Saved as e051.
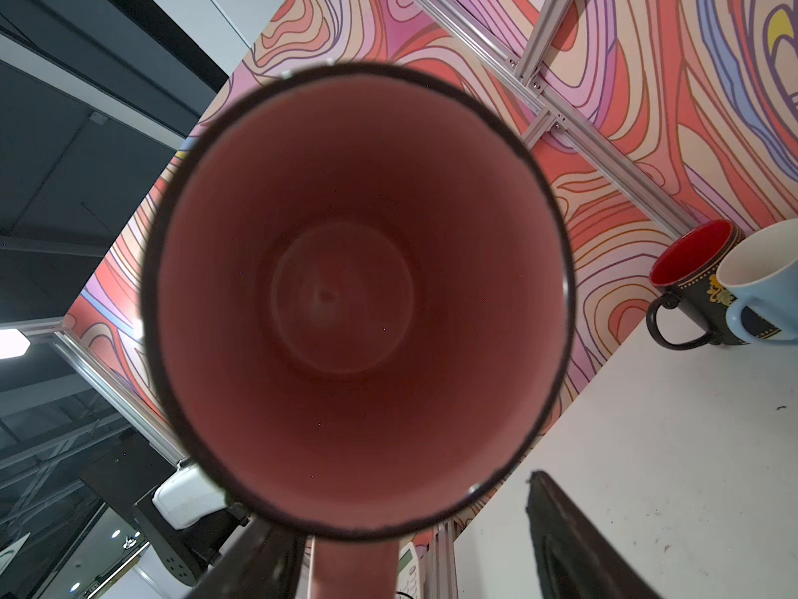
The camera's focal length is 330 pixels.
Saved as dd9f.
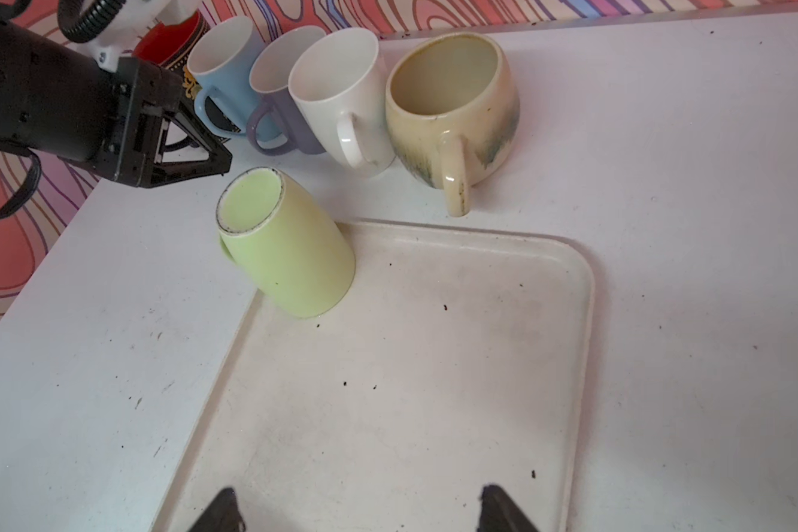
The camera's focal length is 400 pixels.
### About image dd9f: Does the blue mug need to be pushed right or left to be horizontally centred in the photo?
right

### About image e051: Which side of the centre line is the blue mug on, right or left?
right

